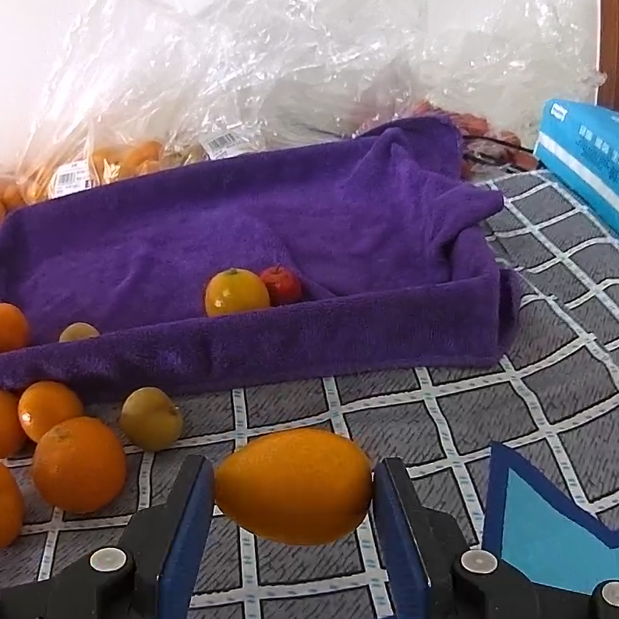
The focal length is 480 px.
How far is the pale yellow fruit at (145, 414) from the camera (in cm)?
20.2
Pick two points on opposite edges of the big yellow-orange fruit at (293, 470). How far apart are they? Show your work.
True size ~ 2.9 cm
Endpoints: (293, 429), (293, 545)
Size in the image = 545 - 429 = 116 px
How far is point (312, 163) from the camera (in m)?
0.352
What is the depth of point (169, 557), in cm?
7.7
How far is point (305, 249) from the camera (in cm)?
29.4
